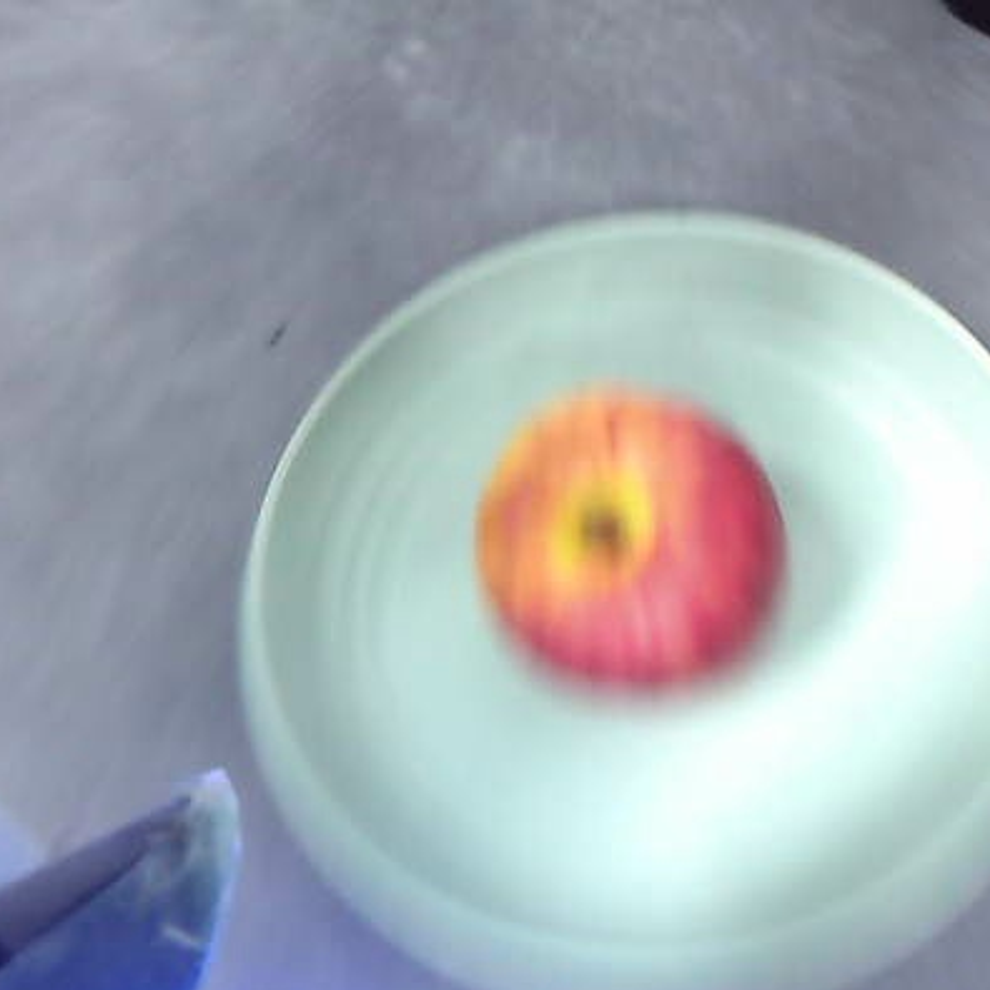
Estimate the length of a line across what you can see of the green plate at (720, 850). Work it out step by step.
Physical span ~ 20.5 cm
Edges: (441, 969), (889, 273)
Apparent span = sqrt((889 - 441)**2 + (969 - 273)**2) = 828 px
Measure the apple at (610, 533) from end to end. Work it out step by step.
Physical span ~ 6.6 cm
Edges: (482, 498), (779, 580)
Apparent span = sqrt((779 - 482)**2 + (580 - 498)**2) = 308 px
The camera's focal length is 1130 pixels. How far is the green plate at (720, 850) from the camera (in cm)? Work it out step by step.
Depth = focal length * physical span / apparent span = 1130 * 20.5 / 828 = 28.0 cm
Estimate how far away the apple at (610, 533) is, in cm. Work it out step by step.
Depth = focal length * physical span / apparent span = 1130 * 6.6 / 308 = 24.2 cm
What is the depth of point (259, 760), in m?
0.293
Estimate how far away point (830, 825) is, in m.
0.271
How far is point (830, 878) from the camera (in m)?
0.268
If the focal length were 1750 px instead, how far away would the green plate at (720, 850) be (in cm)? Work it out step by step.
Depth = focal length * physical span / apparent span = 1750 * 20.5 / 828 = 43.3 cm
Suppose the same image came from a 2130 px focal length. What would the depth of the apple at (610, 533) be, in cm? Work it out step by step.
Depth = focal length * physical span / apparent span = 2130 * 6.6 / 308 = 45.6 cm
